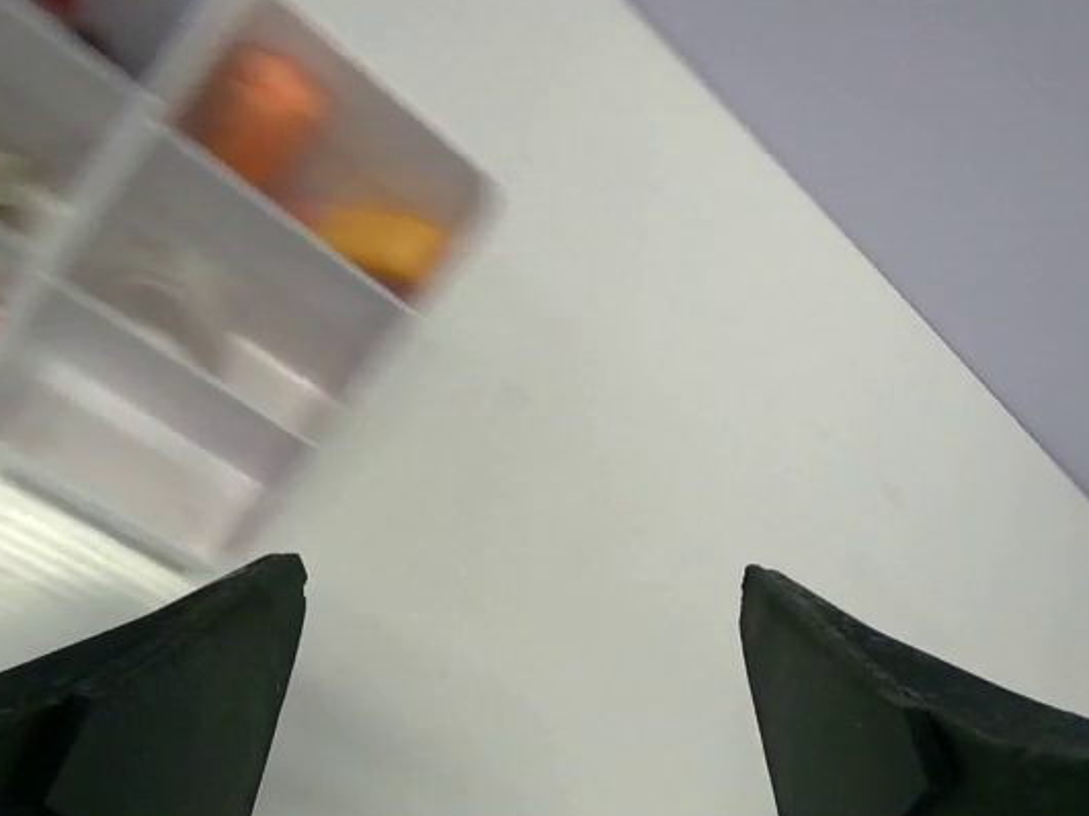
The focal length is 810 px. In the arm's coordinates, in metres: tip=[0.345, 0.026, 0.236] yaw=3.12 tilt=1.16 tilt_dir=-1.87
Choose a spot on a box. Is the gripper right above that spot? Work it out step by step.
Box: at (450, 216)
Spot straight below the gripper: (253, 616)
Error right in the image ≈ 0.031 m
Error up in the image ≈ 0.137 m
Image right, in the arm's axes = (cos(yaw), sin(yaw)) = (cos(3.12), sin(3.12)) = (-1.000, 0.022)
Image up, in the arm's axes = (-sin(yaw), cos(yaw)) = (-0.022, -1.000)
Move = error right × image right + error up × image up = 0.031 × (-1.000, 0.022) + 0.137 × (-0.022, -1.000) = (-0.034, -0.136) m
Goal = tip + move = (0.345, 0.026) + (-0.034, -0.136) = (0.311, -0.110) m
Distance to move = √((-0.034)² + (-0.136)²) = 0.140 m
Lined up (within 0.02 m)? 0.140 ≥ 0.02, so no
